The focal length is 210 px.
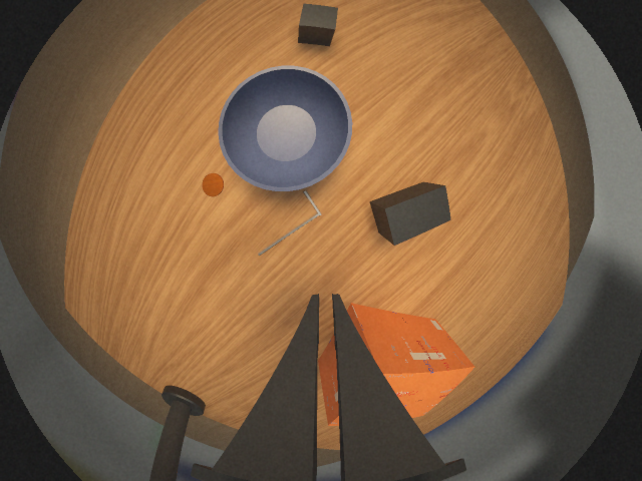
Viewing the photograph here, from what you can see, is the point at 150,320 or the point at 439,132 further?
the point at 150,320

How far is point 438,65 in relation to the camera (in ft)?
0.480

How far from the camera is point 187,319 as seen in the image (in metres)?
0.208

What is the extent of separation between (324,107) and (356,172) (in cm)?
6.4

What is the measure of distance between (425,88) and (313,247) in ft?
0.657

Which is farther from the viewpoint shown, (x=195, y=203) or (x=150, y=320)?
(x=150, y=320)

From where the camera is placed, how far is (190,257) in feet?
0.607

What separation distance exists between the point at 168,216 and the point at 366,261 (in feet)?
0.674

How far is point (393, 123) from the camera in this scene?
0.167 m

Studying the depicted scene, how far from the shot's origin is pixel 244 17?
0.112 metres

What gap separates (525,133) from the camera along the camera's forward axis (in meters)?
0.179

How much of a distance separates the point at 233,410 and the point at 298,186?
420 mm

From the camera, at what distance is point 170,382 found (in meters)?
0.250

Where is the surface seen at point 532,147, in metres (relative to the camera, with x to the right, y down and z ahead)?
(0.331, -0.146, 0.187)

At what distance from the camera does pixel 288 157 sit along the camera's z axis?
0.164 m

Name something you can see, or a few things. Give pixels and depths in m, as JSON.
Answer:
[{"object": "cube", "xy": [317, 24], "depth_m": 0.105}, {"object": "box", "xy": [401, 358], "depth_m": 0.155}, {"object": "coin", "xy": [213, 184], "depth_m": 0.165}, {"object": "block", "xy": [411, 211], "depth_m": 0.158}, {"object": "bowl", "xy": [285, 128], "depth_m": 0.156}, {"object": "hex key", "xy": [297, 227], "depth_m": 0.186}]

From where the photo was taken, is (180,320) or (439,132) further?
(180,320)

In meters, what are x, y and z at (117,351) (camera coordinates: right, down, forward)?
(-0.376, 0.205, 0.219)
